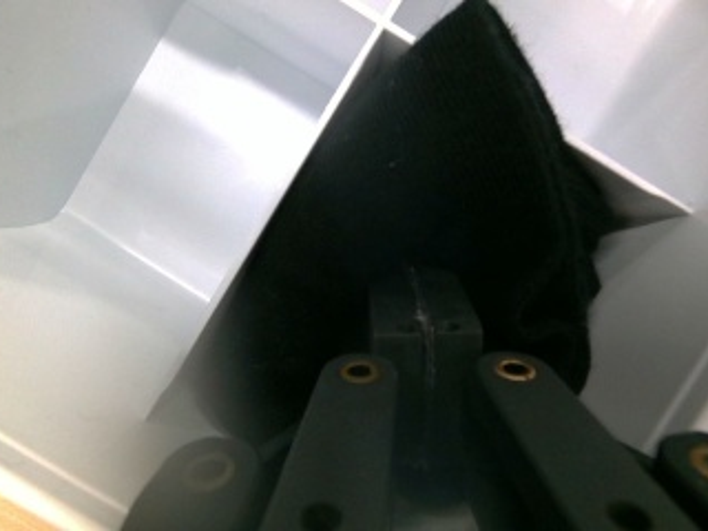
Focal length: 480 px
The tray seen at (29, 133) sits 10.8 centimetres from the camera.
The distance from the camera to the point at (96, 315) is 10.3 centimetres.
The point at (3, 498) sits 14.0 centimetres from the camera.
